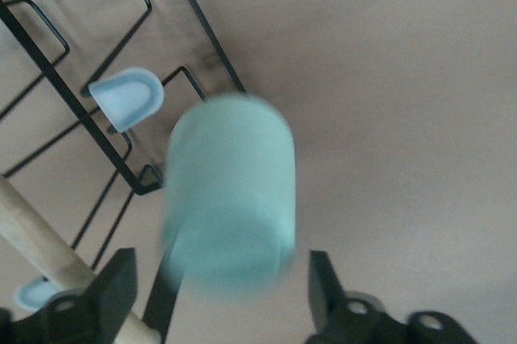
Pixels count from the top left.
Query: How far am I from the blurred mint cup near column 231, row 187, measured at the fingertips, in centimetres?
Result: 3.4
